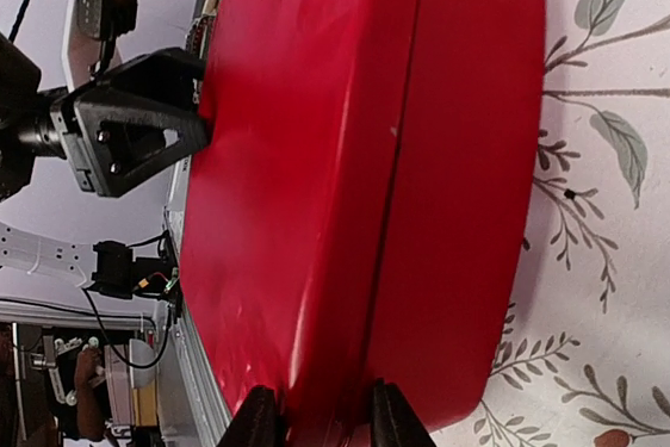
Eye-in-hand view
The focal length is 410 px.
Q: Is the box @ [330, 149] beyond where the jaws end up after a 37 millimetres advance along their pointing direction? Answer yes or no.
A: no
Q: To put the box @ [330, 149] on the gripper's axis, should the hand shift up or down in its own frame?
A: up
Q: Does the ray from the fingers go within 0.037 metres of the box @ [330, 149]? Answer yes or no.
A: no
